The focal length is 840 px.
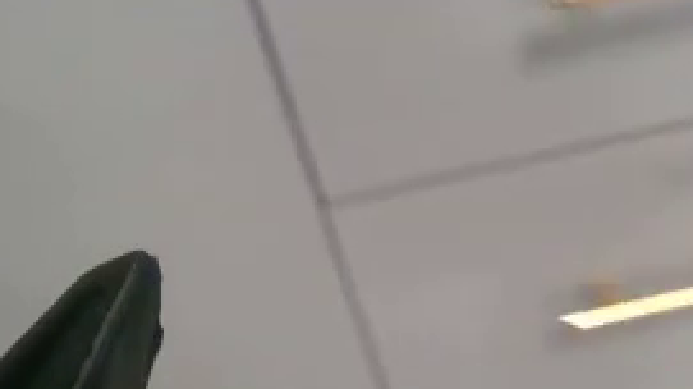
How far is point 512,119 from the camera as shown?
421 millimetres

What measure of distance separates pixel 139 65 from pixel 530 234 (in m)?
0.228

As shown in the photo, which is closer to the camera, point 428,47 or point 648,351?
point 428,47

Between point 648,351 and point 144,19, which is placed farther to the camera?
point 648,351

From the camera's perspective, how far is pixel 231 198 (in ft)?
1.440

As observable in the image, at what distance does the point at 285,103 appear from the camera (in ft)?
1.335

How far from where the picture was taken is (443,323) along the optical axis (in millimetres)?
512

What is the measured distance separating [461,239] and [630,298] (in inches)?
5.00

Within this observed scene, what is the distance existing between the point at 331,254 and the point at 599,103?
16.7cm

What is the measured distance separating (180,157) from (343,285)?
0.420ft

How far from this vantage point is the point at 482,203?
1.489 ft

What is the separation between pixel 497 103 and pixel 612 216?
108 millimetres

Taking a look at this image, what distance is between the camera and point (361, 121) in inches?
16.38

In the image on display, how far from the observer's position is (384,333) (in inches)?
20.20

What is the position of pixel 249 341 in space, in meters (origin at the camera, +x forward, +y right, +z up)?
(0.510, -0.059, -0.091)

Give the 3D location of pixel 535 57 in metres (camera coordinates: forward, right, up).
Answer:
(0.399, 0.090, 0.064)

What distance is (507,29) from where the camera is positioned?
390 millimetres

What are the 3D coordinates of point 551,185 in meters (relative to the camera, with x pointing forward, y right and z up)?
(0.449, 0.112, 0.004)

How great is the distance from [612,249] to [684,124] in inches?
3.51

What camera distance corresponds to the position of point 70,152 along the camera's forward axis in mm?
411
